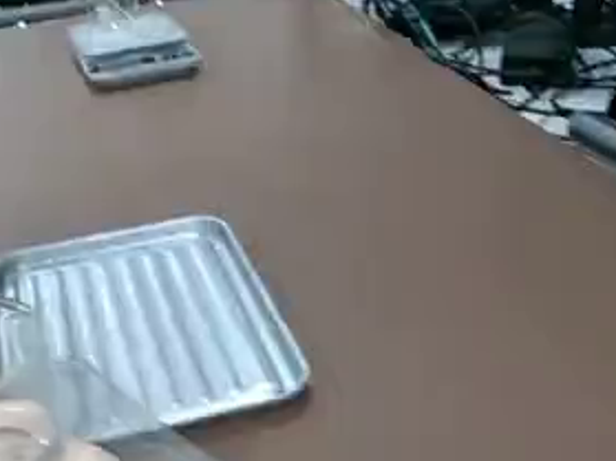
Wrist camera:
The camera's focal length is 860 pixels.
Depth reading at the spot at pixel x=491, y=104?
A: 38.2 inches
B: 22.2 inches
A
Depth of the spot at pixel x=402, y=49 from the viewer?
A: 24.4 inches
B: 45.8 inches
B
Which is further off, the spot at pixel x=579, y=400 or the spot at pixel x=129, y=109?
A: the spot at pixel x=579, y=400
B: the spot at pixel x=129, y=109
B
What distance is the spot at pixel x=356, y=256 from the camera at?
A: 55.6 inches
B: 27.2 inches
B
